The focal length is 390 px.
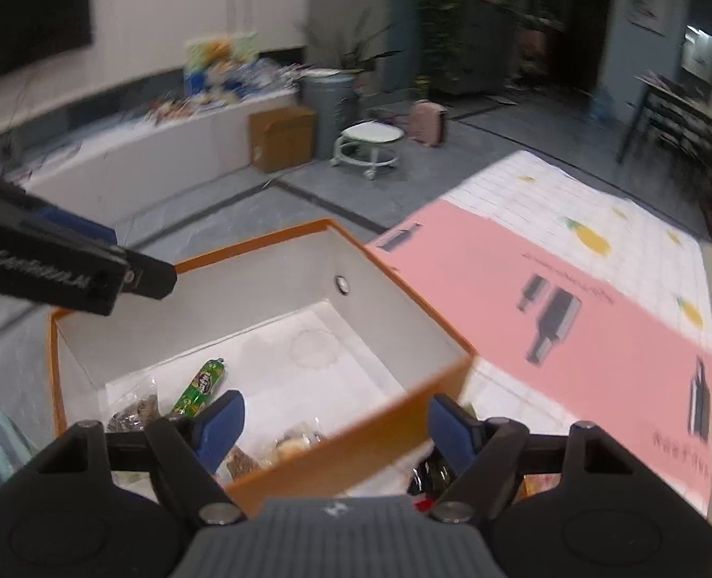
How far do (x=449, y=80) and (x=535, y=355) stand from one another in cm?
286.8

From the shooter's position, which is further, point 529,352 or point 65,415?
point 529,352

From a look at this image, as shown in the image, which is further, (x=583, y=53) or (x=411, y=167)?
(x=583, y=53)

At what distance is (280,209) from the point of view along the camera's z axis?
1.42 m

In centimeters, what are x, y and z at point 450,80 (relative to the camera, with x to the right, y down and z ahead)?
(73.6, -160.5, 269.7)

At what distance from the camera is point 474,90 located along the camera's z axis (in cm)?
303.2

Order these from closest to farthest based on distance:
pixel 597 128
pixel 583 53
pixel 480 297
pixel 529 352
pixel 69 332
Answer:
pixel 69 332 < pixel 529 352 < pixel 480 297 < pixel 597 128 < pixel 583 53

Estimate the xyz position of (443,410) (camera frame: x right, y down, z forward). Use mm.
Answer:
(27, 37, 115)

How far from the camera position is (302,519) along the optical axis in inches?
2.06

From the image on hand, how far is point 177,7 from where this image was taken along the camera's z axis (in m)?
1.23

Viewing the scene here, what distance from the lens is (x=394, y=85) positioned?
268.2 centimetres

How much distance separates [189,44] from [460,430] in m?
1.85

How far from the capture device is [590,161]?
2384mm

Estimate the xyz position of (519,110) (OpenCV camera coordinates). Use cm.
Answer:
(148.5, -162.0, 312.5)

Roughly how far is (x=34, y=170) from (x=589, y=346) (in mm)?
1637

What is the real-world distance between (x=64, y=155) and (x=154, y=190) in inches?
16.01

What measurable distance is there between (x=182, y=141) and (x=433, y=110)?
1.25 m

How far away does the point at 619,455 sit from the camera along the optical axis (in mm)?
69

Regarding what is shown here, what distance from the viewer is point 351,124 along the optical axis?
1.77 m

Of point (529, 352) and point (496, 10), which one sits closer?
point (529, 352)

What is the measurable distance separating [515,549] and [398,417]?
214 millimetres

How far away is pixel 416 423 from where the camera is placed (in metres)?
0.28

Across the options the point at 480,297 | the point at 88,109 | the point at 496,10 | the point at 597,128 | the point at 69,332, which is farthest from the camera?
the point at 597,128
